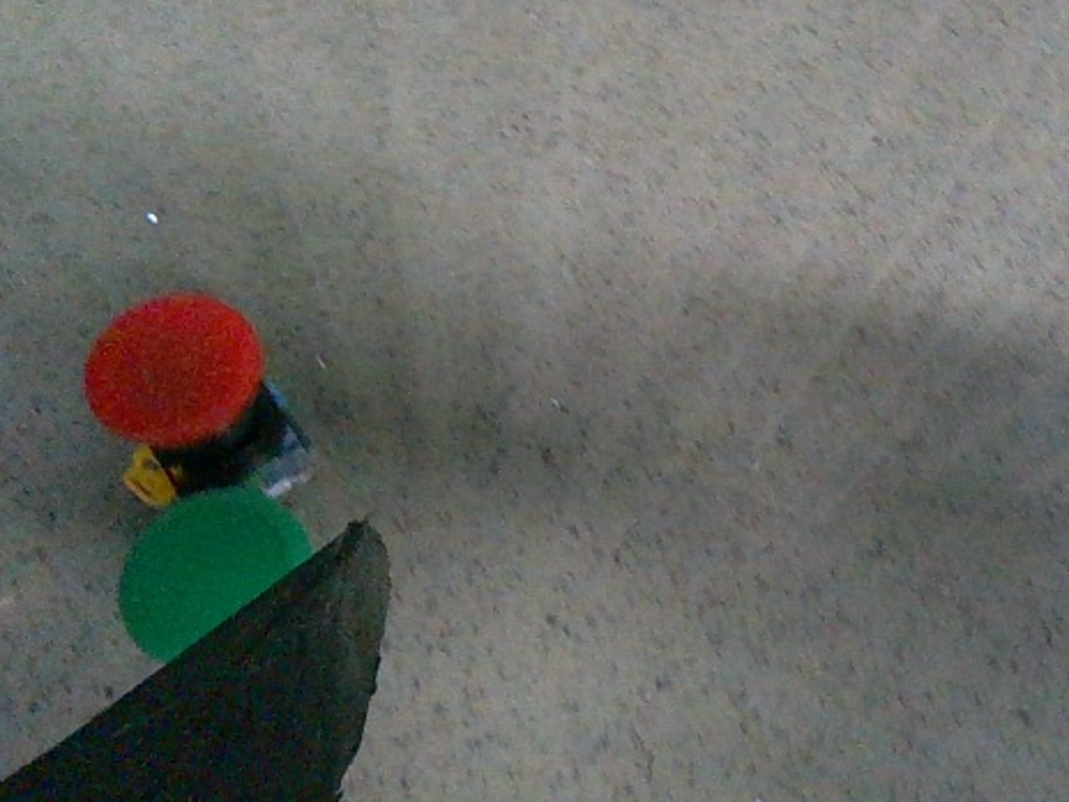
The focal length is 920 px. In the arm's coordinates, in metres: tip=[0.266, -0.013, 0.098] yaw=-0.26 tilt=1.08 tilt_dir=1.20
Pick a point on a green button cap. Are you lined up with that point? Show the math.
Green button cap: pixel (203, 563)
Going straight down, the gripper lands at: (572, 757)
Error right in the picture ≈ -0.081 m
Error up in the picture ≈ 0.024 m
Picture right, in the arm's axes = (cos(yaw), sin(yaw)) = (cos(-0.26), sin(-0.26)) = (0.966, -0.257)
Picture up, in the arm's axes = (-sin(yaw), cos(yaw)) = (0.257, 0.966)
Move = error right × picture right + error up × picture up = -0.081 × (0.966, -0.257) + 0.024 × (0.257, 0.966) = (-0.072, 0.044) m
Goal = tip + move = (0.266, -0.013) + (-0.072, 0.044) = (0.194, 0.031) m
Length of the move = √((-0.072)² + 0.044²) = 0.084 m
Lined up (within 0.02 m)? 0.084 ≥ 0.02, so no
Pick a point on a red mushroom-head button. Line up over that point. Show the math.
Red mushroom-head button: pixel (176, 372)
Going straight down, the gripper lands at: (572, 757)
Error right in the picture ≈ -0.094 m
Error up in the picture ≈ 0.060 m
Picture right, in the arm's axes = (cos(yaw), sin(yaw)) = (cos(-0.26), sin(-0.26)) = (0.966, -0.257)
Picture up, in the arm's axes = (-sin(yaw), cos(yaw)) = (0.257, 0.966)
Move = error right × picture right + error up × picture up = -0.094 × (0.966, -0.257) + 0.060 × (0.257, 0.966) = (-0.075, 0.082) m
Goal = tip + move = (0.266, -0.013) + (-0.075, 0.082) = (0.191, 0.069) m
Length of the move = √((-0.075)² + 0.082²) = 0.111 m
Lined up before moving (within 0.02 m)? 0.111 ≥ 0.02, so no
